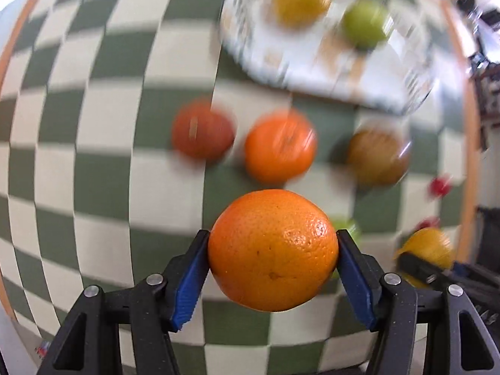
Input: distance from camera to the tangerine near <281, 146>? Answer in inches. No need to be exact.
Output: 7
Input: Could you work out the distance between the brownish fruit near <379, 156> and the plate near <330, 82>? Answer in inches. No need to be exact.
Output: 4
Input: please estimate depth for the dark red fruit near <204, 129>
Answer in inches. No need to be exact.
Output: 7
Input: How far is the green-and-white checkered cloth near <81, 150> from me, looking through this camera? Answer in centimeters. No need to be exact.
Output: 19
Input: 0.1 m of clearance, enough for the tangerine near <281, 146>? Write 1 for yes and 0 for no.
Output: 1
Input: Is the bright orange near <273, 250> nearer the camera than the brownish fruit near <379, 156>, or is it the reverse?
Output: bright orange
